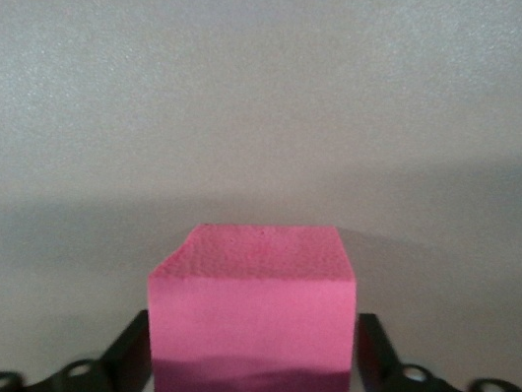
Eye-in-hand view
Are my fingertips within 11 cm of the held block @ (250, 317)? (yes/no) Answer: yes
